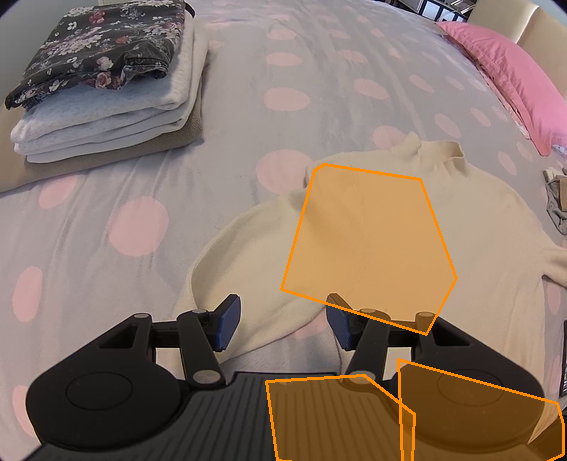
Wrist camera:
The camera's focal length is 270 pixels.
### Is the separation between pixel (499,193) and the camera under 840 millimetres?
yes

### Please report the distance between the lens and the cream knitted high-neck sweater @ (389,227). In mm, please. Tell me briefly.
Around 283 millimetres.

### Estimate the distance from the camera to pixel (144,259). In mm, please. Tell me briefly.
231 millimetres from the camera.

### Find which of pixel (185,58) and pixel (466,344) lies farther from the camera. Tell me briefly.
Pixel (185,58), by depth.

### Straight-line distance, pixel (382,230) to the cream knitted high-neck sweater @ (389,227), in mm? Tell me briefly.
approx 13 millimetres

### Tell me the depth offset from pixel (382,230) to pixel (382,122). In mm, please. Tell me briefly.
89 millimetres more distance.

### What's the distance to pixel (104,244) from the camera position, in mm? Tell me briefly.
Depth: 230 millimetres.

